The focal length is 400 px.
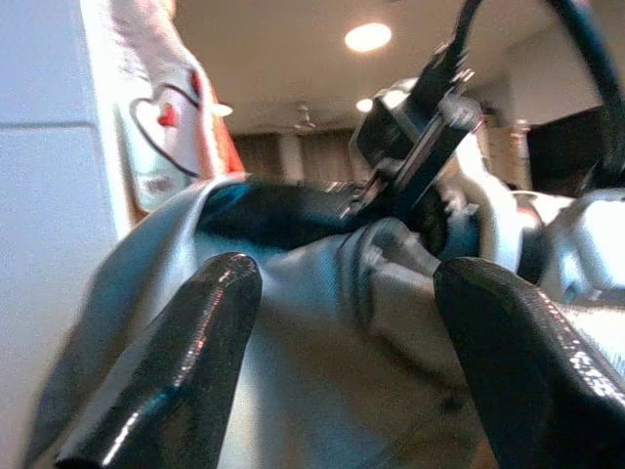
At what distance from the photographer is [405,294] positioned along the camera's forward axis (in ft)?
0.324

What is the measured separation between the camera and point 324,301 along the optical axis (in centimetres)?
10.7

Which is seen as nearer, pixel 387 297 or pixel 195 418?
pixel 195 418

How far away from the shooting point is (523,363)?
0.213 feet

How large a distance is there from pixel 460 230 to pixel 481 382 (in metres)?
0.066

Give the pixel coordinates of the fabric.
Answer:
(342, 352)

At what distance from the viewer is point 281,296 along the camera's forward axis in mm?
111

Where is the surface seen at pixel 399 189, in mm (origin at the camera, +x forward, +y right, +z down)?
(137, 28, -16)

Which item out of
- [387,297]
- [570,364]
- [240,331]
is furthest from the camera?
[387,297]

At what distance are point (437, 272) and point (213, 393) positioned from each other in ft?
0.200

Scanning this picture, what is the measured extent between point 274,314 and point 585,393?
7.2 centimetres

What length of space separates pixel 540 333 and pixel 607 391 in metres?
0.011

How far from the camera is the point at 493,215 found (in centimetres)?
13.2

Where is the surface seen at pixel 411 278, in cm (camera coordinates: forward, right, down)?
(10.2, 2.4, 1.1)

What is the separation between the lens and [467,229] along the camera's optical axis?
0.134 meters

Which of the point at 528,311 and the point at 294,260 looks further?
the point at 294,260

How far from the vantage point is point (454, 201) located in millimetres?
138

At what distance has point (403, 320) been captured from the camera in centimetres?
9.8
